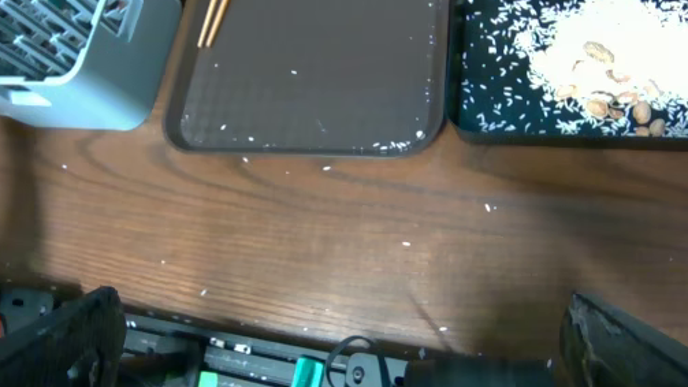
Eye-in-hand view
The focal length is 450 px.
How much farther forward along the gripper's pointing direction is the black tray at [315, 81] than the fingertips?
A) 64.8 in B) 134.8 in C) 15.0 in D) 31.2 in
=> C
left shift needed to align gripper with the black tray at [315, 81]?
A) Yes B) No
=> A
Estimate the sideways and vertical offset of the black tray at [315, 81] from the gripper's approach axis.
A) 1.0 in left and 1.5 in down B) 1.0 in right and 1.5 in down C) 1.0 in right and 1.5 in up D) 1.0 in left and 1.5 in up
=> A
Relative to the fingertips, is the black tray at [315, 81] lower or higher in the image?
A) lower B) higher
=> B
